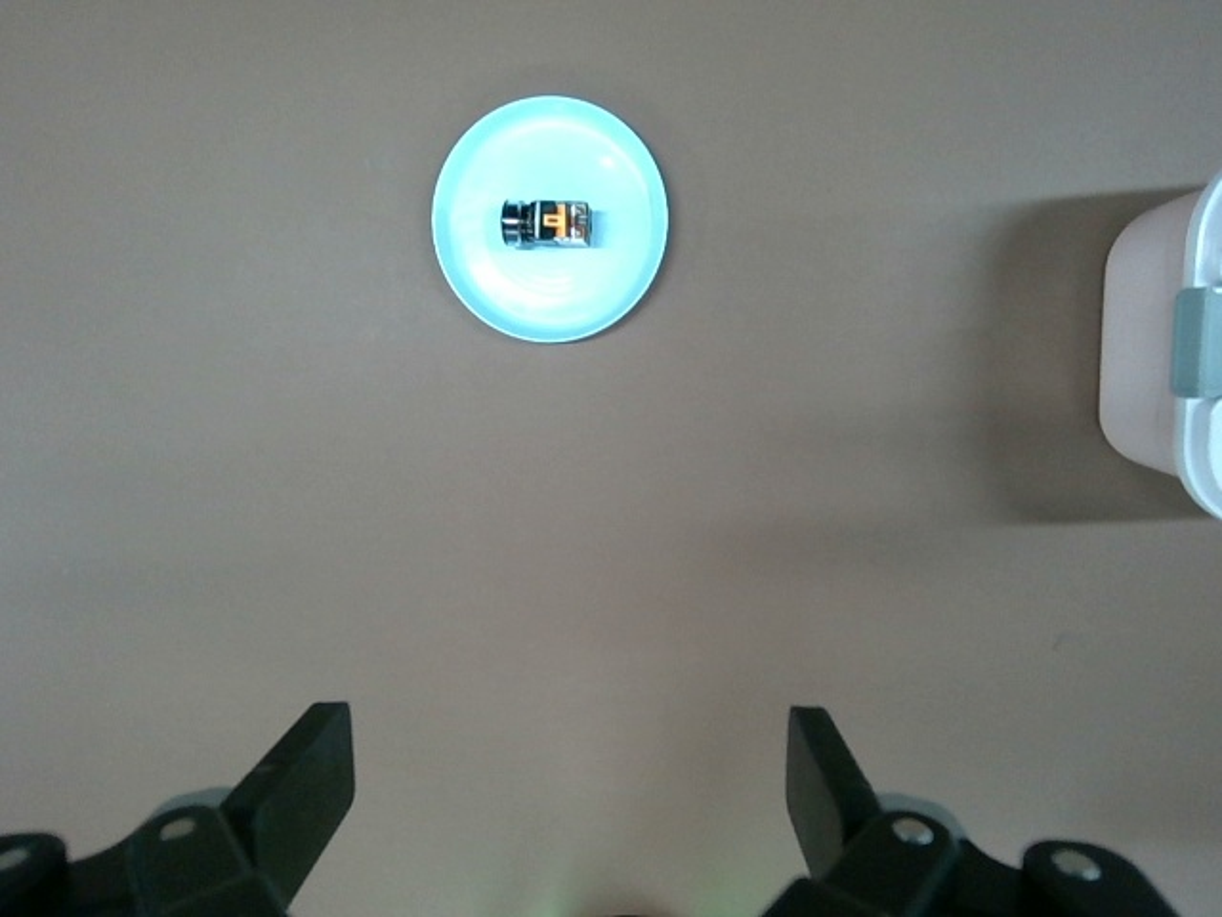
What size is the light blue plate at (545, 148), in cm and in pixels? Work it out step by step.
Real size: about 18.4 cm
Edges: (549, 98), (549, 341)
Size in the image = 341 - 98 = 243 px
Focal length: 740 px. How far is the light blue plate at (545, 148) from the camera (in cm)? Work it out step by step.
Depth = focal length * real size / size in the image = 740 * 18.4 / 243 = 56.0 cm
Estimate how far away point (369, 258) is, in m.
0.605
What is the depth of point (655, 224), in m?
0.576
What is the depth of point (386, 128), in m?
0.588
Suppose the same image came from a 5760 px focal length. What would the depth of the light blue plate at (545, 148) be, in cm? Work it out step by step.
Depth = focal length * real size / size in the image = 5760 * 18.4 / 243 = 436.1 cm
